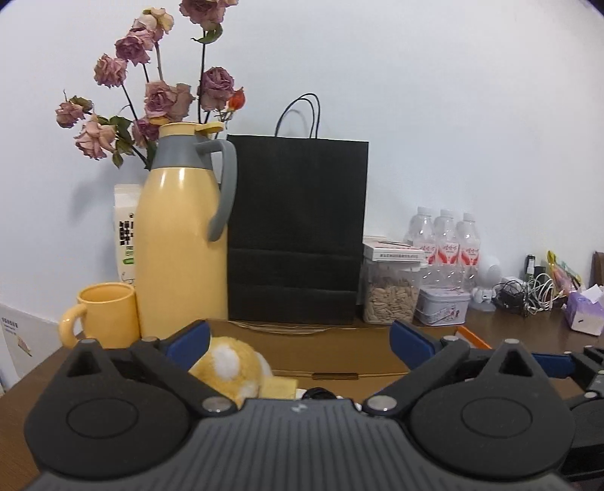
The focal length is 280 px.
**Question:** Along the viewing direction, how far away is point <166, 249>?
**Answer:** 0.324 meters.

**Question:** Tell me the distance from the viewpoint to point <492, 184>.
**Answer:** Close to 0.595 meters.

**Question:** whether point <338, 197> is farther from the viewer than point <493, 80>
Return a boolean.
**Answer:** false

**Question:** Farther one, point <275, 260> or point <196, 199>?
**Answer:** It would be point <275, 260>.

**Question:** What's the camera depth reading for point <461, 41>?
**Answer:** Its depth is about 0.519 meters.

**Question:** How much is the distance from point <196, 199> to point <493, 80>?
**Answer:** I get 0.820 meters.

